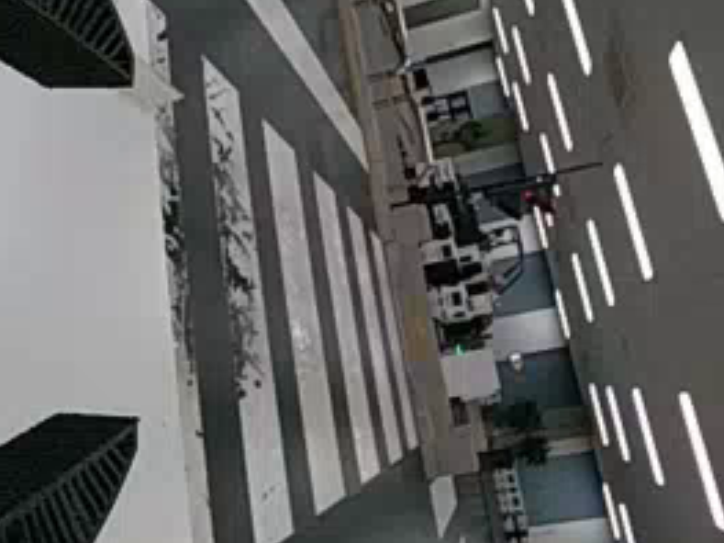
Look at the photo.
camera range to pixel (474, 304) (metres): 9.999
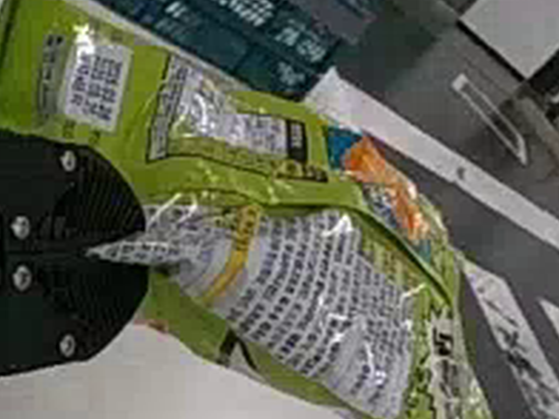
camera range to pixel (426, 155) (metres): 3.968
